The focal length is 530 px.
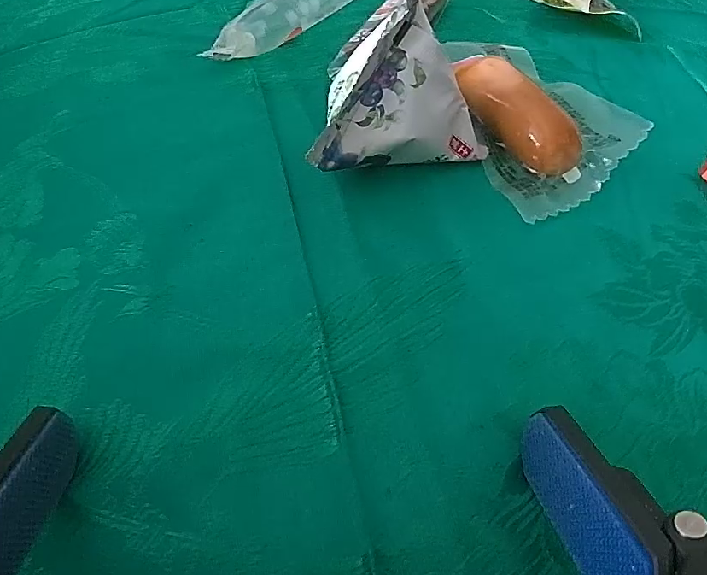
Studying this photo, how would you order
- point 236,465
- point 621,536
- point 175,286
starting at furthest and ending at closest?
point 175,286
point 236,465
point 621,536

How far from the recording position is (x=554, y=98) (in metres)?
0.194

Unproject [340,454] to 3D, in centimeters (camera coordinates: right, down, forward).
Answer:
(-0.2, 3.7, 11.3)

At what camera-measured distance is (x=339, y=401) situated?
4.72 inches

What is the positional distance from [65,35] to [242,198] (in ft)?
0.506

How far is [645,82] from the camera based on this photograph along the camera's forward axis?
0.718 feet

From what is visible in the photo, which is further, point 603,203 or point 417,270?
point 603,203

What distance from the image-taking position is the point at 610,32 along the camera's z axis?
24.5 cm

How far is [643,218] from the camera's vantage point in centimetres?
16.3

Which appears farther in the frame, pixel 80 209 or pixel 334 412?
pixel 80 209

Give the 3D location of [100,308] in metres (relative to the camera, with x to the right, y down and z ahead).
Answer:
(-0.066, 0.006, 0.128)

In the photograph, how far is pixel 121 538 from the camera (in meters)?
0.097

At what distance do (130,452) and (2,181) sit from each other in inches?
4.38

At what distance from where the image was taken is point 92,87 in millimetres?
182

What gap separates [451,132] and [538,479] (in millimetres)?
103

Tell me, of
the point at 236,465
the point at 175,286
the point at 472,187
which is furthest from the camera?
the point at 472,187

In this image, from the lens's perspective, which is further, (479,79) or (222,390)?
(479,79)

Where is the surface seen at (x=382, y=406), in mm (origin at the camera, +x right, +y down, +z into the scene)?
(7, 27, 120)

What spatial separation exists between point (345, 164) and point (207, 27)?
0.121 meters

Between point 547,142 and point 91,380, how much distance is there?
0.495 ft

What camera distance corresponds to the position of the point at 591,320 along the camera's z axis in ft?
0.452

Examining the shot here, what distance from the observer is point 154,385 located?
118mm

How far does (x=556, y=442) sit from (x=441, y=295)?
5.3cm
